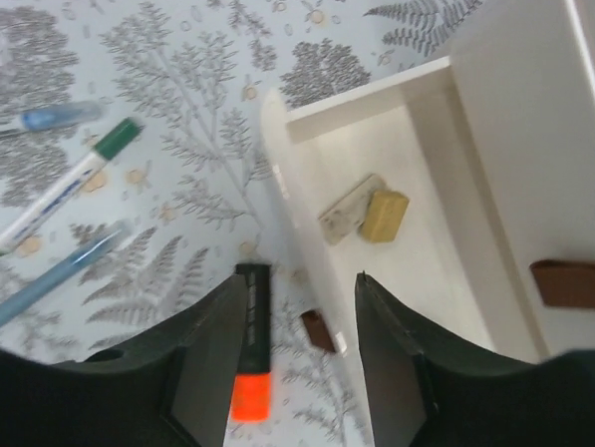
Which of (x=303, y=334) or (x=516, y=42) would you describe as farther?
(x=303, y=334)

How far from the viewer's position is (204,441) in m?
0.083

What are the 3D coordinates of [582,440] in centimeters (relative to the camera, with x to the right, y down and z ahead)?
(2.3, 1.8, 3.1)

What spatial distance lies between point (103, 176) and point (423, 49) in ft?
0.794

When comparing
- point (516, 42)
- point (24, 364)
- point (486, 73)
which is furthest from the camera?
point (486, 73)

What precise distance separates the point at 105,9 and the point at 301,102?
14.3cm

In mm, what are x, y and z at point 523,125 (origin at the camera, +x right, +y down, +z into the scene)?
(99, -43, 170)

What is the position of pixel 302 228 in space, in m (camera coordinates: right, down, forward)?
(0.003, 0.003, 0.199)

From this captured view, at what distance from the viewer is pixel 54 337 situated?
25.8 centimetres

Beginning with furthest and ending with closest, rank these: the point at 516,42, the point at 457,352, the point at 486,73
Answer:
1. the point at 486,73
2. the point at 516,42
3. the point at 457,352

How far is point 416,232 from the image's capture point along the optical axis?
276mm

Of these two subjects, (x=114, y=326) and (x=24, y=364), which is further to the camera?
(x=114, y=326)

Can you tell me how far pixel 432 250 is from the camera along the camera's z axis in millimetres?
277

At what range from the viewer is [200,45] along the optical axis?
0.881 feet

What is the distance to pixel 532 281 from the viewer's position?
20.0 centimetres

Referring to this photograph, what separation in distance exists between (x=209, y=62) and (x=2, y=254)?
0.185m

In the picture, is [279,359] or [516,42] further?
[279,359]

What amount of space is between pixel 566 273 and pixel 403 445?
0.135 metres

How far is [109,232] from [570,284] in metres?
0.263

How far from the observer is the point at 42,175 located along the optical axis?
25.7cm

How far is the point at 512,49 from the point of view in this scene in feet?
0.532

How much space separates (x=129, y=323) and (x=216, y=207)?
0.098 meters

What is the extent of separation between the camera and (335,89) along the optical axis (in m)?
0.279
